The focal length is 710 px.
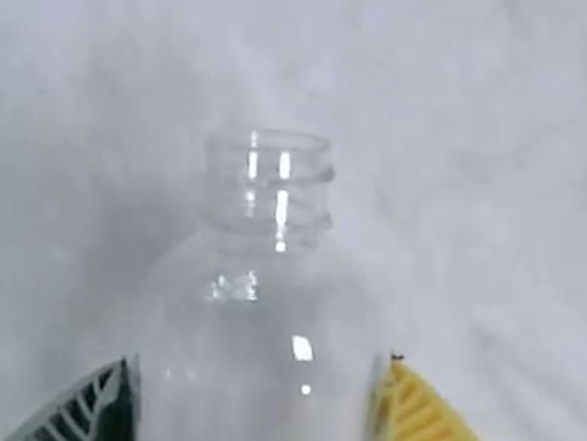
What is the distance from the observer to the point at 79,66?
0.430ft

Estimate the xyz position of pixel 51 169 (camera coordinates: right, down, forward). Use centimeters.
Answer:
(-4.6, -1.0, 13.3)

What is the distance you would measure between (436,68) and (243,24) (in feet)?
0.115

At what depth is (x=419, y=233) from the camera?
0.134m

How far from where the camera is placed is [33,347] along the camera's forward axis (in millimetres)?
136

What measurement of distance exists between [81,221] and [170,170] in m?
0.020

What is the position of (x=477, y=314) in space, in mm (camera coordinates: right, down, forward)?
(34, 18, 136)

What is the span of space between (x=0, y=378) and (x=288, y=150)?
74 mm

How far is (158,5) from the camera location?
0.130 metres

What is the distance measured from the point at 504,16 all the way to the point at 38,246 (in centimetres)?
9.4

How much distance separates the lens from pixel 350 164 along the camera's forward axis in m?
0.133

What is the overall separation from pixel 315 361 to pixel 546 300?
4.4 centimetres

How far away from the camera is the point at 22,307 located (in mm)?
136

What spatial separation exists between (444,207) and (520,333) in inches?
1.09

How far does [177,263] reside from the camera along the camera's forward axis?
0.134 metres

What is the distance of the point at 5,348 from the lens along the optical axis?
0.136 m

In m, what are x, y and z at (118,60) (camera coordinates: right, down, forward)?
(-0.032, -0.029, 0.131)

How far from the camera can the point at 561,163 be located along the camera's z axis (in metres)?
0.133
